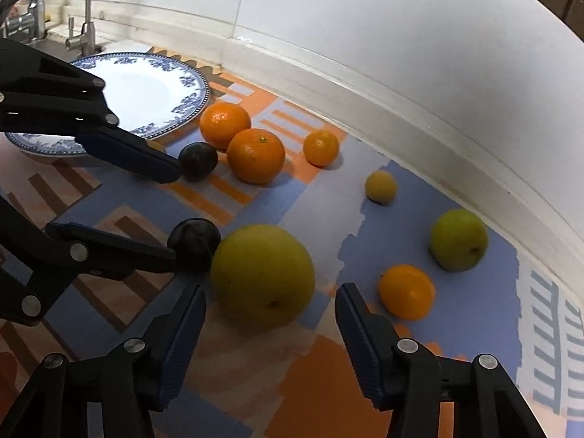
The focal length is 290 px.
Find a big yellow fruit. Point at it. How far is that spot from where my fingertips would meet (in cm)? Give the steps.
Where the fingertips would meet: pixel (272, 291), depth ≈ 12.9 cm
Big yellow fruit: pixel (261, 270), depth ≈ 11.4 cm
Forward = object depth - fingertip depth = 11.4 - 12.9 = -1.5 cm
Right of the fingertips ≈ -0.5 cm
Down from the fingertips ≈ -1.3 cm
Total distance = √(forward² + right² + down²) = √((-1.5)² + (-0.5)² + (-1.3)²) = 2.0 cm
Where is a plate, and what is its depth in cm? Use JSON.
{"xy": [153, 93], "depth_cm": 26.1}
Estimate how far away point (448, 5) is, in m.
0.190
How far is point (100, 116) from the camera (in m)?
0.118
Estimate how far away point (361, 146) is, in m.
0.278
